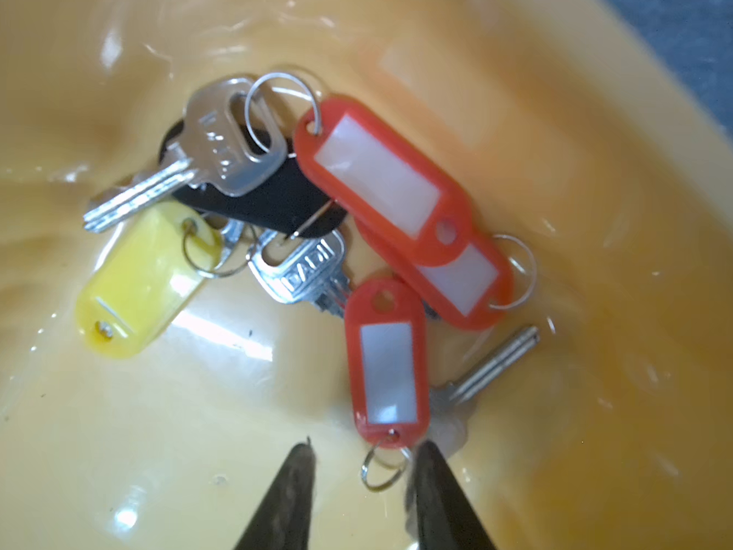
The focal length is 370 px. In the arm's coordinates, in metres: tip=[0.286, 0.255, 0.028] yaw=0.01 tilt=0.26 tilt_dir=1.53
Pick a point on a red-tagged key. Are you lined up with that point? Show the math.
Red-tagged key: at (384, 306)
Where the gripper would land: (366, 432)
Error right in the image ≈ 0.004 m
Error up in the image ≈ 0.034 m
Image right, in the arm's axes = (cos(yaw), sin(yaw)) = (cos(0.01), sin(0.01)) = (1.000, 0.010)
Image up, in the arm's axes = (-sin(yaw), cos(yaw)) = (-0.010, 1.000)
Move = error right * image right + error up * image up = 0.004 * (1.000, 0.010) + 0.034 * (-0.010, 1.000) = (0.004, 0.034) m
New position = tip + move = (0.286, 0.255) + (0.004, 0.034) = (0.290, 0.289) m
Length of the move = sqrt(0.004^2 + 0.034^2) = 0.034 m
Lined up (within 0.02 m)? 0.034 >= 0.02, so no
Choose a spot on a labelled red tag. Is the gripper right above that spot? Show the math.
Labelled red tag: at (468, 283)
Where the gripper would land: (366, 432)
Error right in the image ≈ 0.025 m
Error up in the image ≈ 0.041 m
Image right, in the arm's axes = (cos(yaw), sin(yaw)) = (cos(0.01), sin(0.01)) = (1.000, 0.010)
Image up, in the arm's axes = (-sin(yaw), cos(yaw)) = (-0.010, 1.000)
Move = error right * image right + error up * image up = 0.025 * (1.000, 0.010) + 0.041 * (-0.010, 1.000) = (0.025, 0.041) m
New position = tip + move = (0.286, 0.255) + (0.025, 0.041) = (0.311, 0.296) m
Length of the move = sqrt(0.025^2 + 0.041^2) = 0.048 m
Lined up (within 0.02 m)? 0.048 >= 0.02, so no
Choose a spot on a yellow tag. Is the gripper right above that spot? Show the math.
Yellow tag: at (139, 290)
Where the gripper would land: (366, 432)
Error right in the image ≈ -0.062 m
Error up in the image ≈ 0.037 m
Image right, in the arm's axes = (cos(yaw), sin(yaw)) = (cos(0.01), sin(0.01)) = (1.000, 0.010)
Image up, in the arm's axes = (-sin(yaw), cos(yaw)) = (-0.010, 1.000)
Move = error right * image right + error up * image up = -0.062 * (1.000, 0.010) + 0.037 * (-0.010, 1.000) = (-0.062, 0.036) m
New position = tip + move = (0.286, 0.255) + (-0.062, 0.036) = (0.224, 0.291) m
Length of the move = sqrt((-0.062)^2 + 0.036^2) = 0.072 m
Lined up (within 0.02 m)? 0.072 >= 0.02, so no
